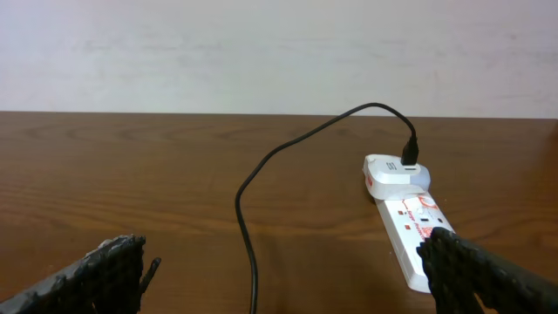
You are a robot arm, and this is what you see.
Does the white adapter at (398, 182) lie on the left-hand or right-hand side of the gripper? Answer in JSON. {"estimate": "right"}
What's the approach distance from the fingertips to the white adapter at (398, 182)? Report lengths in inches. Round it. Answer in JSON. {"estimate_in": 8}
